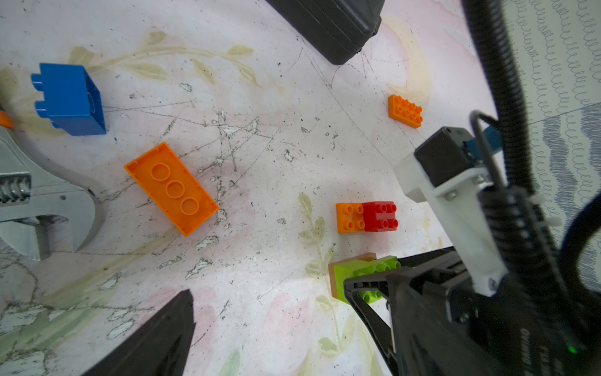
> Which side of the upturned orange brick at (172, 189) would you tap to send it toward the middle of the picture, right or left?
left
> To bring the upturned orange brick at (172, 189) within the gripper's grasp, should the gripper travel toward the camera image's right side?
no
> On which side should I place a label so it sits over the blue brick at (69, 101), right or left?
left
